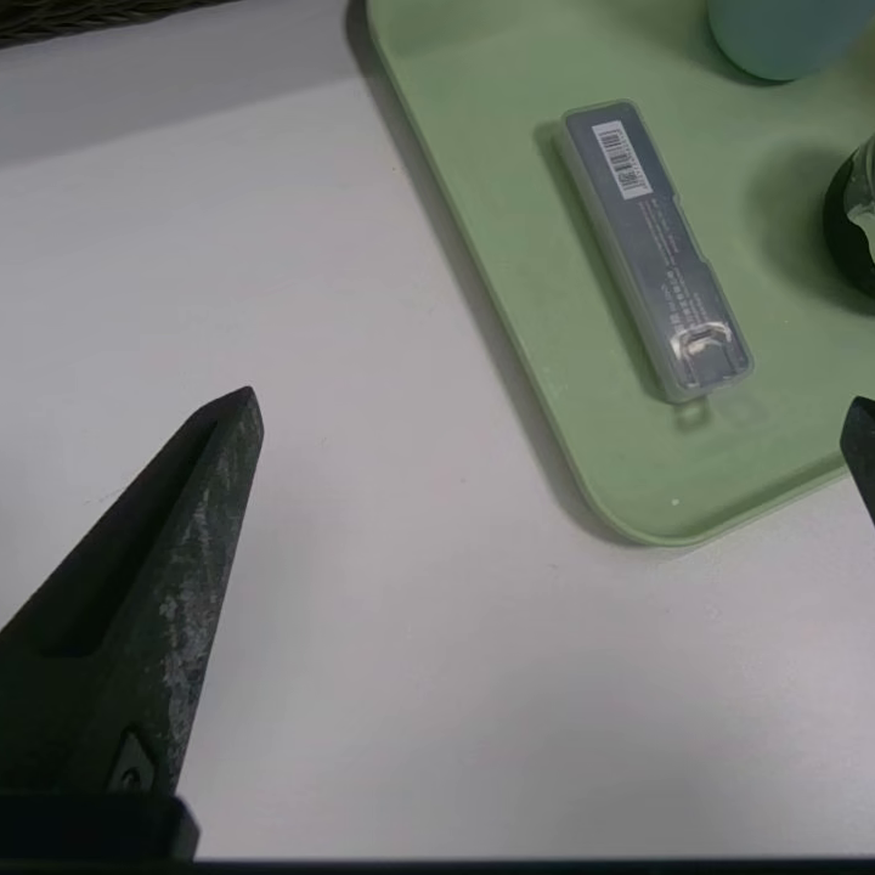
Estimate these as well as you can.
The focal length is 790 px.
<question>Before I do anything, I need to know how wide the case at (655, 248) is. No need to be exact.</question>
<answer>4 centimeters</answer>
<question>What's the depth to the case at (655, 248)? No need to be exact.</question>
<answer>30 centimeters</answer>
